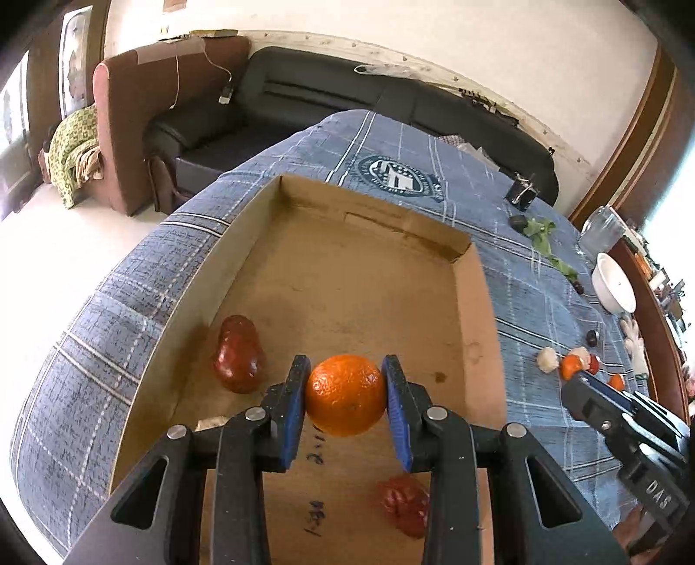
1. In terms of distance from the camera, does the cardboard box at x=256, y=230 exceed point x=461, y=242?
no
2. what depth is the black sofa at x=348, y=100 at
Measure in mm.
1063 mm
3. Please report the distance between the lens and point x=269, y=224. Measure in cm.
23.0 cm
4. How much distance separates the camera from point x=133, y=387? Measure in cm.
11.8 cm
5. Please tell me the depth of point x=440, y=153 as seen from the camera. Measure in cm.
50.3 cm
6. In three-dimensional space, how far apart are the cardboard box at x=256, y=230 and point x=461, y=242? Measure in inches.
7.6 in
